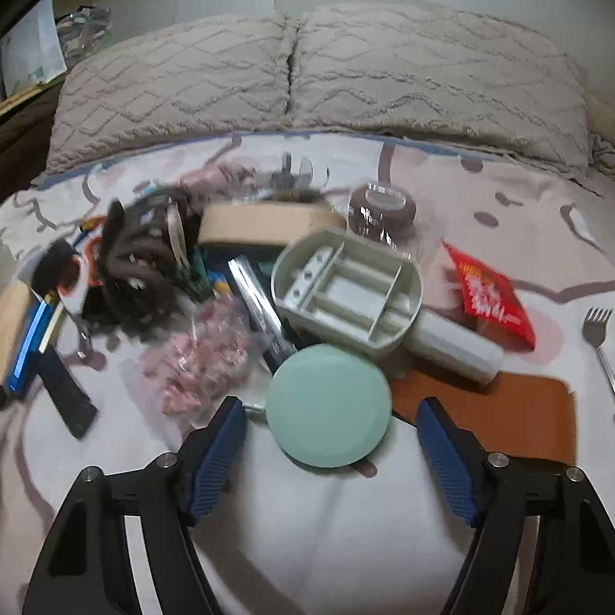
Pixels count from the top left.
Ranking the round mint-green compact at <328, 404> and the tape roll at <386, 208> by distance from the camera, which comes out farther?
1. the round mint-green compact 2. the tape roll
2.
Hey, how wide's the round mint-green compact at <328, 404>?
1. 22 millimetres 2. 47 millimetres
2.
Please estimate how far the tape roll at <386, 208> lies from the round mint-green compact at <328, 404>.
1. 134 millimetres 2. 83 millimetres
1.
